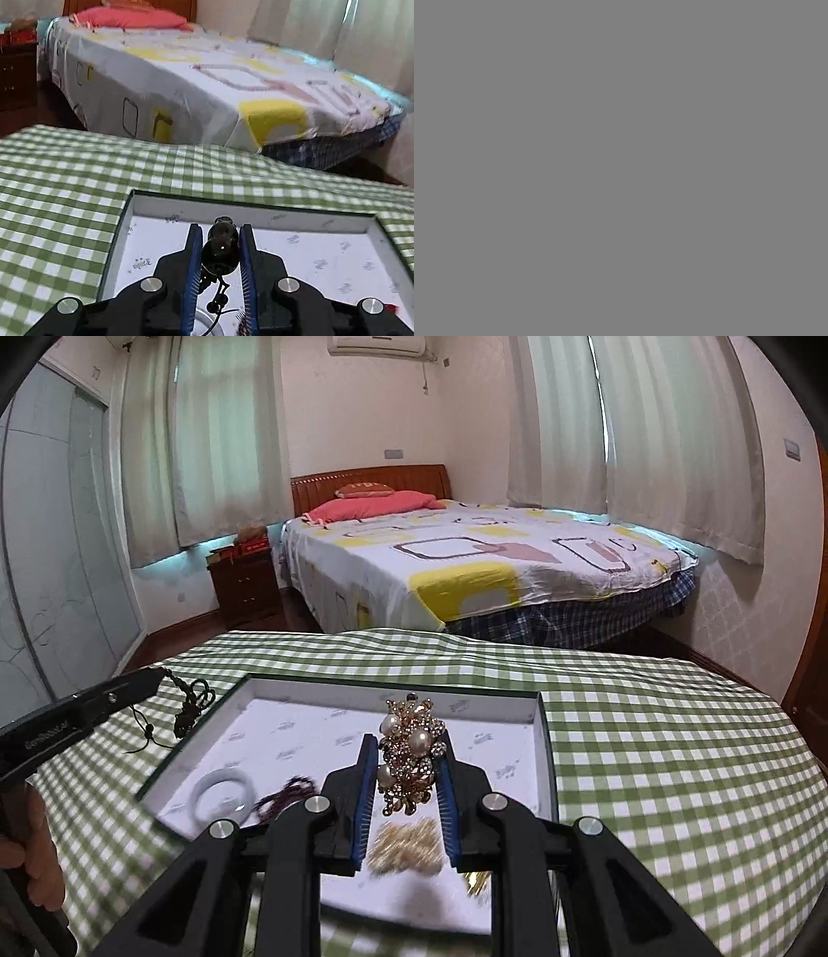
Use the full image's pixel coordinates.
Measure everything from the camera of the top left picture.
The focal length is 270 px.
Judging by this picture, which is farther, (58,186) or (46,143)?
(46,143)

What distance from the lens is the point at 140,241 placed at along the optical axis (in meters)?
0.277

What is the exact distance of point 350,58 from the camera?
4.871 feet

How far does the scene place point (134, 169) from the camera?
0.380 meters

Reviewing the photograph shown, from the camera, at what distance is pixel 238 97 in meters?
0.555

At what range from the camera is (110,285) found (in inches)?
8.27

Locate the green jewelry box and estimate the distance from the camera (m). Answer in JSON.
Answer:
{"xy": [402, 268], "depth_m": 0.253}

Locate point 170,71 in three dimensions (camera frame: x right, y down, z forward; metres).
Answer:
(-0.090, -0.235, 0.633)

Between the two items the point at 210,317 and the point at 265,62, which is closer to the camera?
the point at 210,317

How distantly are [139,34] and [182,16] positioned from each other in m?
1.309

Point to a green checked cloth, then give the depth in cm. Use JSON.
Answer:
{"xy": [0, 217], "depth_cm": 25.4}

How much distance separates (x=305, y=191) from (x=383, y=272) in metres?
0.169

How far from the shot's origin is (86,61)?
40.56 inches

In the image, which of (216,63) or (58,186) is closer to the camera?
(58,186)

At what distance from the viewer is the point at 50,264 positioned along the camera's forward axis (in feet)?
0.736

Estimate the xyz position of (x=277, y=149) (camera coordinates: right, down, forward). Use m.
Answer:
(0.162, -0.043, 0.610)

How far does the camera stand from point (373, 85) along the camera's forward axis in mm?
1446

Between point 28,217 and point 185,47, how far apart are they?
1.004 meters

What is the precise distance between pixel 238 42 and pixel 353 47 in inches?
31.13

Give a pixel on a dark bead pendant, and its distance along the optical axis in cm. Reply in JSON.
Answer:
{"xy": [219, 255], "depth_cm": 10.9}
